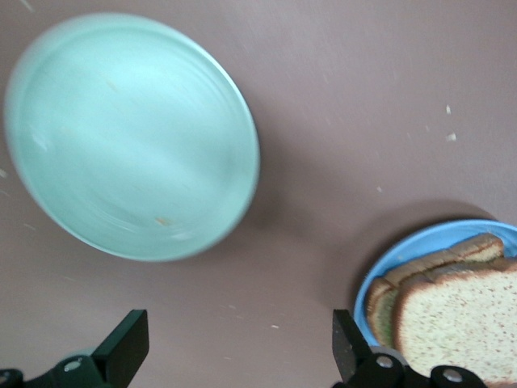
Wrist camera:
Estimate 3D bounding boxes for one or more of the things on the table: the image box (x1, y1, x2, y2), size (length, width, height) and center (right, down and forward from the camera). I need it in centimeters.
- blue plate: [4, 14, 259, 261]; [21.1, 19.9, 1.9]; [-10.6, -4.0, 27.0] cm

